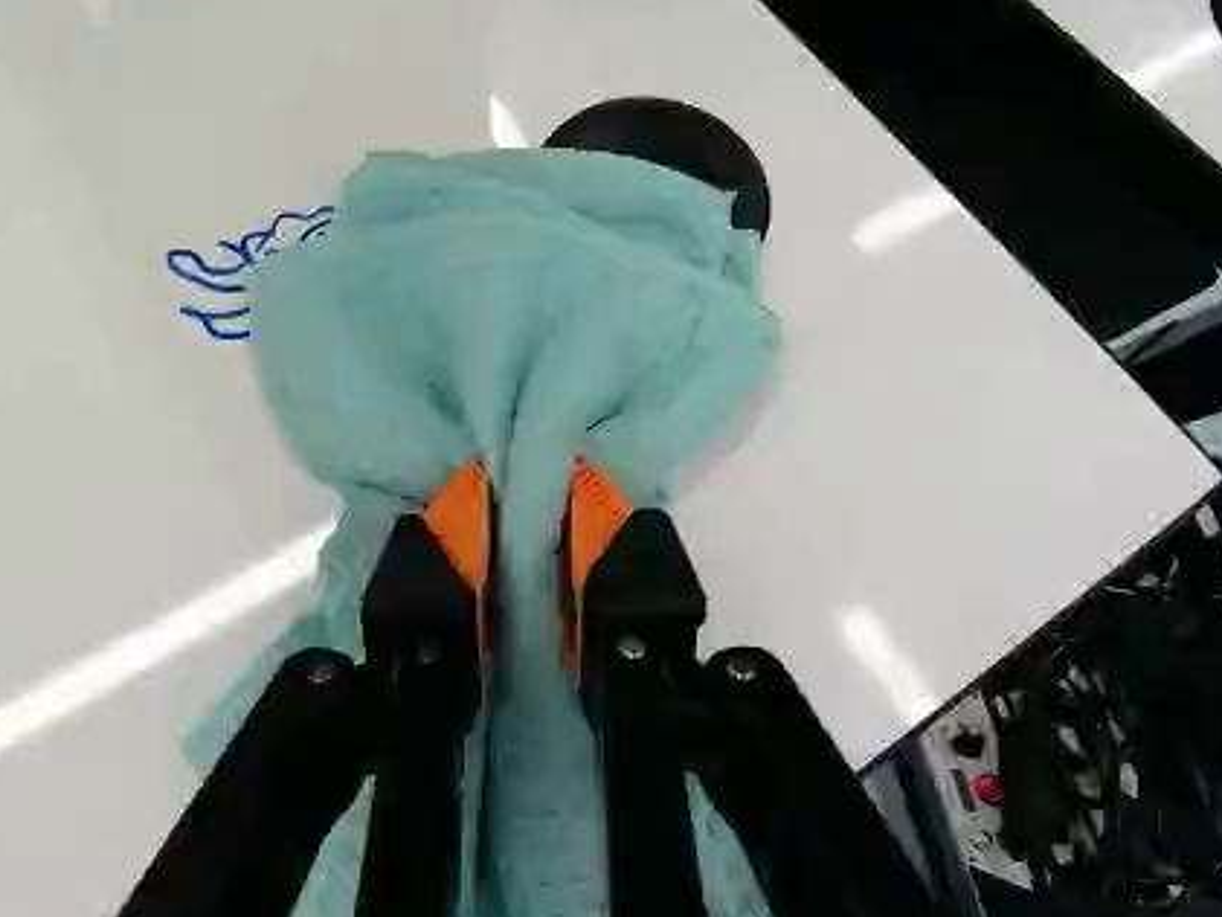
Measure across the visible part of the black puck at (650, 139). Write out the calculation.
True size ≈ 7.8 cm
Opposite edges: (584, 111), (771, 190)
Size in pixels = √((771 - 584)² + (190 - 111)²) = 203 px
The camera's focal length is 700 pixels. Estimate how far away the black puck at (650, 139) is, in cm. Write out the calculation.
Distance = focal length · true size / size in pixels = 700 · 7.8 / 203 = 26.9 cm
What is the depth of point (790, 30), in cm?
31.2
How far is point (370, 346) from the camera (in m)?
0.201
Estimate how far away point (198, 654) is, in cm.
20.6
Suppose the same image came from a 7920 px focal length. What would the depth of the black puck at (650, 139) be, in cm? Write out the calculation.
Distance = focal length · true size / size in pixels = 7920 · 7.8 / 203 = 304.3 cm
